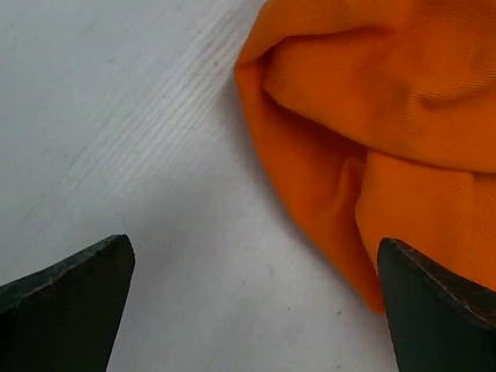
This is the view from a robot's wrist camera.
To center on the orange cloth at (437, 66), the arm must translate right.
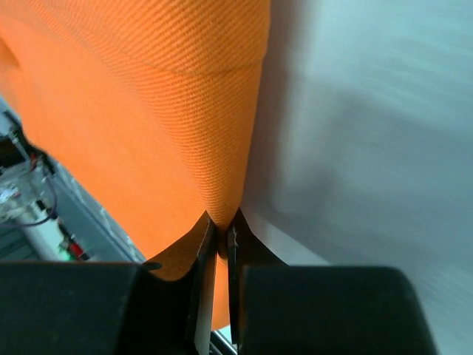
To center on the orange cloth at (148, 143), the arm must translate left.
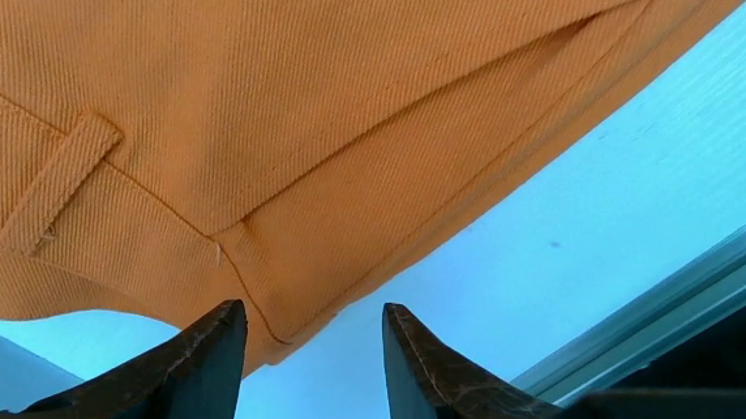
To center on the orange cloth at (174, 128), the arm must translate left.
